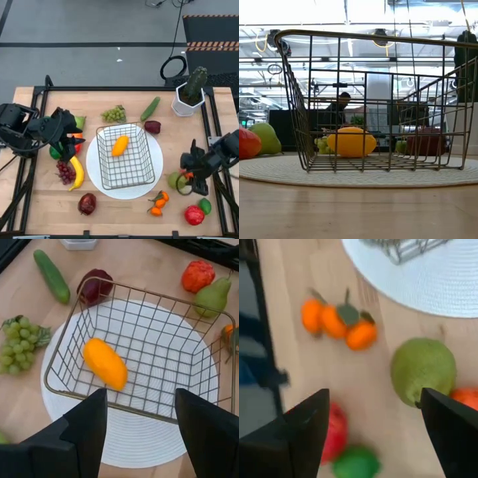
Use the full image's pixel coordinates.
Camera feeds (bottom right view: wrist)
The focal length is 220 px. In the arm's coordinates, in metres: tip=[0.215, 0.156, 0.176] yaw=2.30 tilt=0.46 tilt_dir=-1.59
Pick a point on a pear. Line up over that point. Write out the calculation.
Pear: at (423, 369)
Where the gripper would land: (403, 372)
Error right in the image ~ 0.020 m
Error up in the image ~ 0.004 m
Image right, in the arm's axes = (cos(yaw), sin(yaw)) = (cos(2.30), sin(2.30)) = (-0.666, 0.746)
Image up, in the arm's axes = (-sin(yaw), cos(yaw)) = (-0.746, -0.666)
Move = error right * image right + error up * image up = 0.020 * (-0.666, 0.746) + 0.004 * (-0.746, -0.666) = (-0.016, 0.012) m
Target = tip + move = (0.215, 0.156) + (-0.016, 0.012) = (0.199, 0.168) m
Distance to move = sqrt((-0.016)**2 + 0.012**2) = 0.02000 m
Lined up already (within 0.02 m)? 0.02000 >= 0.02, so no
